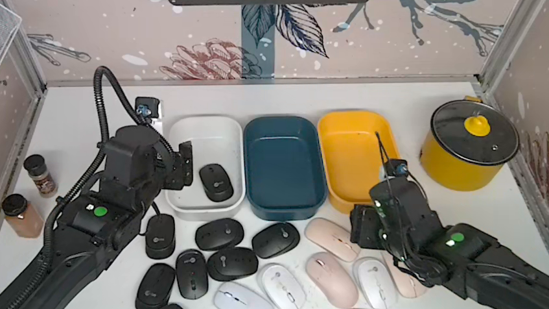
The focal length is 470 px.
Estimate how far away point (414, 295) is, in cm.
86.6
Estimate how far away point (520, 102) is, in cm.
113.0
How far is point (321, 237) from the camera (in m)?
0.942
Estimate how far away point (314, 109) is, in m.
1.222
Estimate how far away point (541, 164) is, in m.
1.053
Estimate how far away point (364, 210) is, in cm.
75.3
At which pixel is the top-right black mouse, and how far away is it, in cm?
(279, 239), 92.1 cm
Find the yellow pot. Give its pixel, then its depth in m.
(470, 143), 0.956 m
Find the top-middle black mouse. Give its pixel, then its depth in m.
(221, 232), 0.932 m
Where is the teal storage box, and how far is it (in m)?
(285, 161), 1.068 m
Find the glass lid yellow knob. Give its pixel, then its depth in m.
(476, 130), 0.952 m
